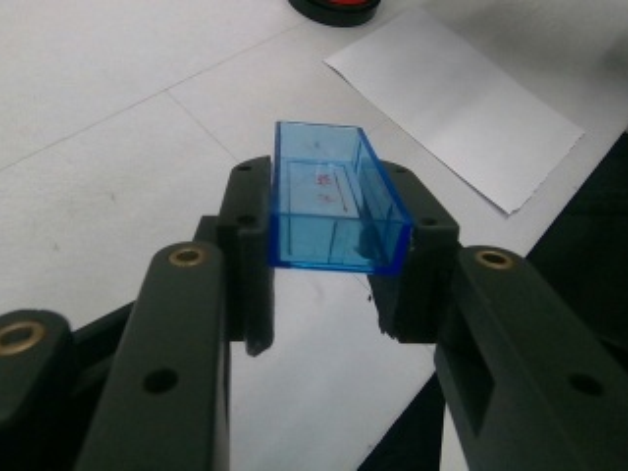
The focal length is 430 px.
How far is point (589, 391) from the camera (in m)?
0.056
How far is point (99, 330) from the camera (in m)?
0.076
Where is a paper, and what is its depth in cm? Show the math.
Pixel: (485, 126)
Edge pixels: (371, 35), (546, 173)
Apparent size = √((546 - 371)² + (173 - 35)²) = 223 px
Actual size ≈ 14.5 cm
Depth = focal length × actual size / apparent size = 430 × 14.5 / 223 = 28.0 cm
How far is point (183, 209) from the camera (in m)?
0.203
